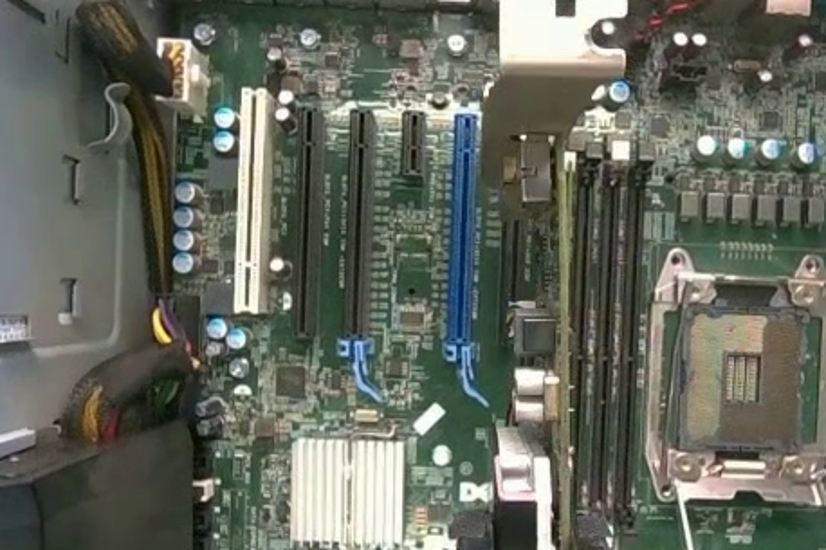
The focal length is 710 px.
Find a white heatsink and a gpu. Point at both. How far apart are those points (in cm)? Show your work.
White heatsink: at (348, 491), depth ≈ 28.3 cm
Gpu: at (527, 473), depth ≈ 14.3 cm
Offset across the image ≈ 7.4 cm
Depth offset = 28.3 - 14.3 = 14.0 cm
Straight-line distance = √(offset across the image² + depth offset²) = √(7.4² + 14.0²) = 15.8 cm
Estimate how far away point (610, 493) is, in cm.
28.8
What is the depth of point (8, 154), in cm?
19.2
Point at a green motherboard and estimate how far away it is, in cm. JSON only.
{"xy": [403, 399], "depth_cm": 28.6}
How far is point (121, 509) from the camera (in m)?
0.21
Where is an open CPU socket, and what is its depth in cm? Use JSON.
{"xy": [734, 352], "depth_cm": 28.9}
